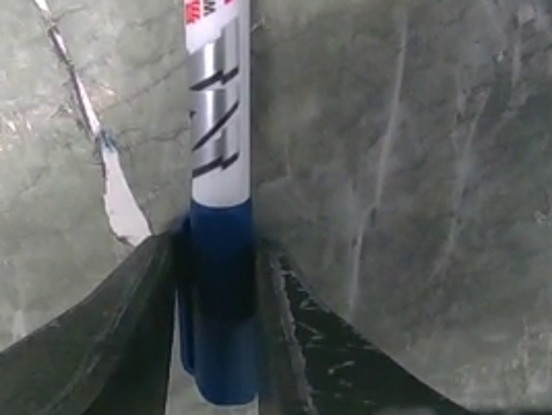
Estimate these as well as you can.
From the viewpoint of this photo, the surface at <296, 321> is 102 mm away.
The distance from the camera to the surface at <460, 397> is 169 mm.
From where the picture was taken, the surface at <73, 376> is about 83 mm away.
